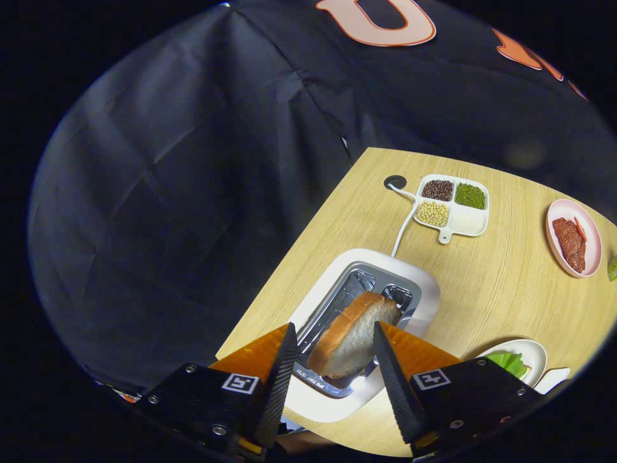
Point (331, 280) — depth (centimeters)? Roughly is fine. ~21 cm
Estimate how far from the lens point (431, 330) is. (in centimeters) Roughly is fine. ~25 cm
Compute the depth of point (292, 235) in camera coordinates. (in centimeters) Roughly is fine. ~99 cm
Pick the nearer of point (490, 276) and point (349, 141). Point (490, 276)
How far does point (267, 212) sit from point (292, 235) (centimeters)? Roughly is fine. ~19 cm
